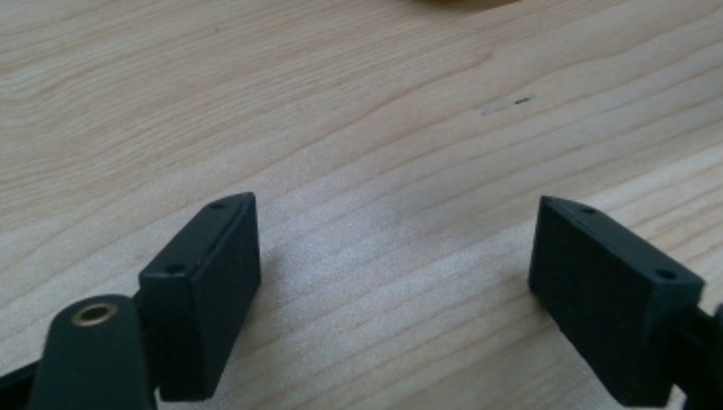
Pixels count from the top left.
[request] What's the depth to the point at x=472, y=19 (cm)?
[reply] Roughly 15.3 centimeters.
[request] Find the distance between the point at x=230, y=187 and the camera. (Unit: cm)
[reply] Roughly 11.9 centimeters.
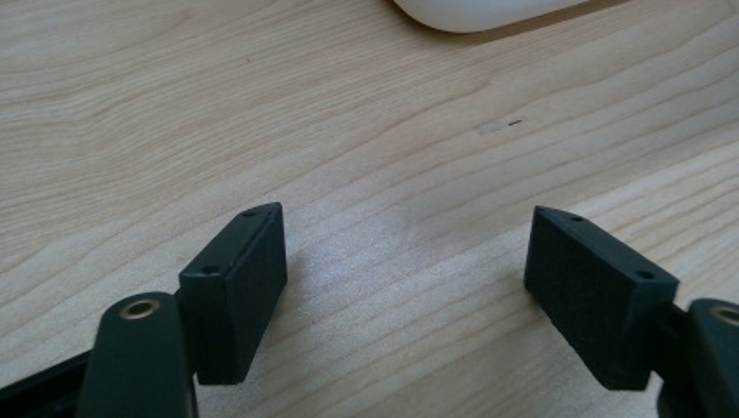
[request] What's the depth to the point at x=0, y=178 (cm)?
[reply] Roughly 12.2 centimeters.
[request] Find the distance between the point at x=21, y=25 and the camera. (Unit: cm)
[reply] Roughly 15.8 centimeters.
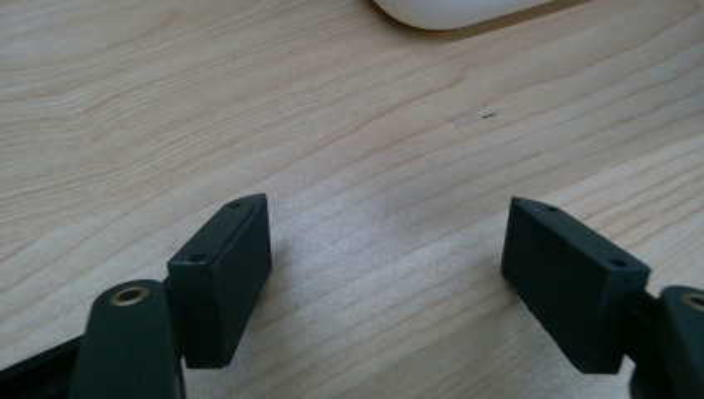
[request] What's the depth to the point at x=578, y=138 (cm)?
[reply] Roughly 13.0 centimeters.
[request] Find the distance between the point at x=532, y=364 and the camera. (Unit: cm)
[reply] Roughly 9.4 centimeters.
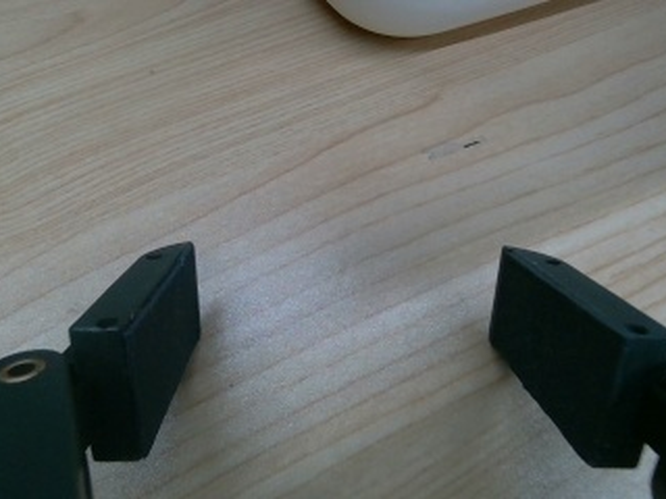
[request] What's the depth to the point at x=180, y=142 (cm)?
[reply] Roughly 13.2 centimeters.
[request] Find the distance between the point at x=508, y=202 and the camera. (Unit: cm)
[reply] Roughly 12.8 centimeters.
